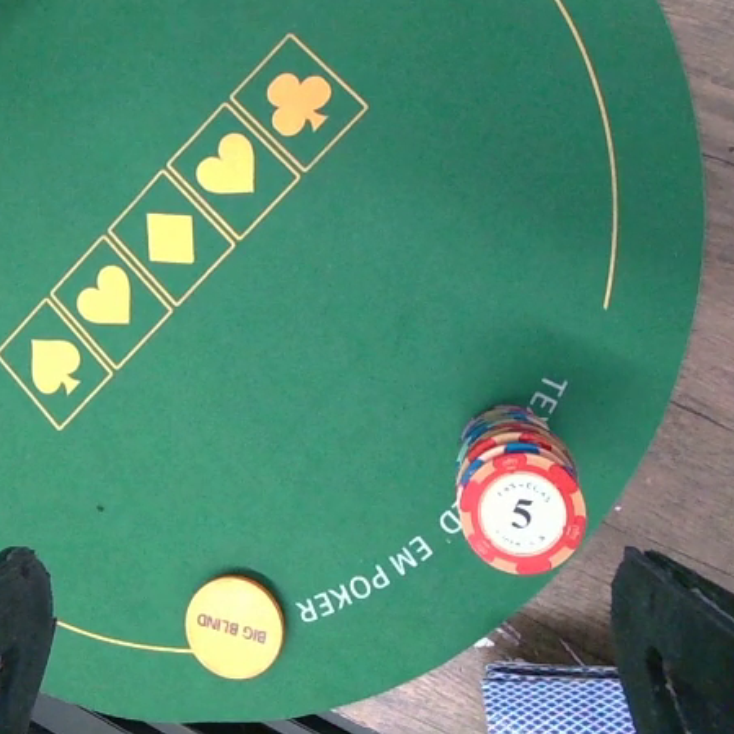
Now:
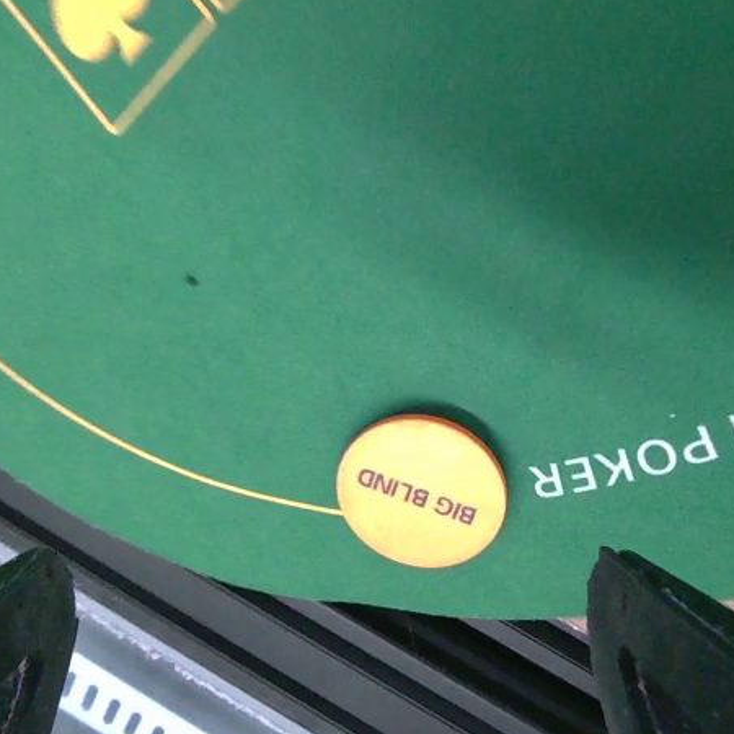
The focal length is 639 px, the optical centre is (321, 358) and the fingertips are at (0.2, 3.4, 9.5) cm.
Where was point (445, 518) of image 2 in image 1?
[249, 641]
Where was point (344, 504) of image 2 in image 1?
[191, 640]
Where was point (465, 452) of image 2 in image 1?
[256, 596]
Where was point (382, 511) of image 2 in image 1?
[213, 641]
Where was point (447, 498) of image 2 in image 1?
[249, 626]
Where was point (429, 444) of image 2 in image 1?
[236, 593]
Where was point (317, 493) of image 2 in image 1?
[175, 638]
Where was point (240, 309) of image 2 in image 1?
[128, 523]
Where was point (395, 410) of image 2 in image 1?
[217, 575]
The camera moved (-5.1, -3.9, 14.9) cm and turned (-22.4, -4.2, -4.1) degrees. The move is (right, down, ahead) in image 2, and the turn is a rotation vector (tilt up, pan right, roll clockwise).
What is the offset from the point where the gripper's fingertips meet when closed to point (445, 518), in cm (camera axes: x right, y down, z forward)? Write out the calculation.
Same point in image 1: (249, 641)
Lens distortion: small
Corrected for the turn = (249, 641) rotated by (22.4, 4.2, 4.1) degrees = (291, 370)
Disparity in x = 291 − 445 = -154 px
Pixels from centre = 291 − 321 = -30 px
Depth = (focal length × move right − pixels from centre × move ahead) / disparity = (639 × (-5.1) − (-30) × 14.9) / (-154) = (-3258.9 − (-447)) / (-154) = -2811.9 / (-154) = 18.3 cm
Right of the camera = (x − centre x) × depth / focal length = (445 − 321) × 18.3 / 639 = 3.6 cm
Down from the camera = (y − centre y) × depth / focal length = (518 − 358) × 18.3 / 639 = 4.6 cm
Offset = (right, down, depth) − fingertips = (3.6, 4.6, 18.3) − (0.2, 3.4, 9.5) = (3.4, 1.2, 8.8) cm
Would the fingertips close on that exact spot? no
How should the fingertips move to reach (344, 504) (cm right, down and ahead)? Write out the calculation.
Same point in image 1: (191, 640)
Lens distortion: small
Corrected for the turn = (191, 640) rotated by (22.4, 4.2, 4.1) degrees = (239, 365)
Disparity in y = 365 − 504 = -139 px
Pixels from centre = 365 − 358 = 7 px
Depth = (focal length × move down − pixels from centre × move ahead) / disparity = (639 × (-3.9) − 7 × 14.9) / (-139) = (-2492.1 − 104.3) / (-139) = -2596.4 / (-139) = 18.7 cm
Right of the camera = (x − centre x) × depth / focal length = (344 − 321) × 18.7 / 639 = 0.7 cm
Down from the camera = (y − centre y) × depth / focal length = (504 − 358) × 18.7 / 639 = 4.3 cm
Offset = (right, down, depth) − fingertips = (0.7, 4.3, 18.7) − (0.2, 3.4, 9.5) = (0.5, 0.9, 9.2) cm
Would the fingertips close on that exact spot? no
